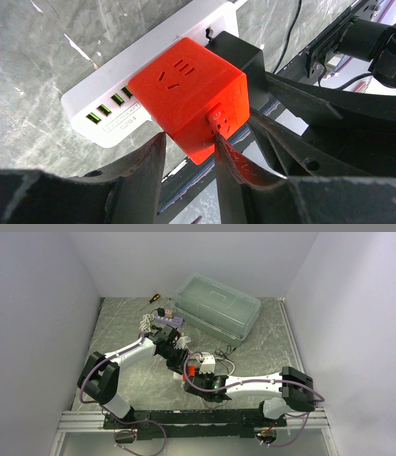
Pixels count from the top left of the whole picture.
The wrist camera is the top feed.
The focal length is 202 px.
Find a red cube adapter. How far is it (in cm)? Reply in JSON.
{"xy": [187, 93], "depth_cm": 12.2}
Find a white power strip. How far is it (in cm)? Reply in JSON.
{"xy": [107, 93], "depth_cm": 14.3}
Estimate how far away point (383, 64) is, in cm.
32.1
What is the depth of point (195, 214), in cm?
43.3
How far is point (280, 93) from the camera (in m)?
0.18
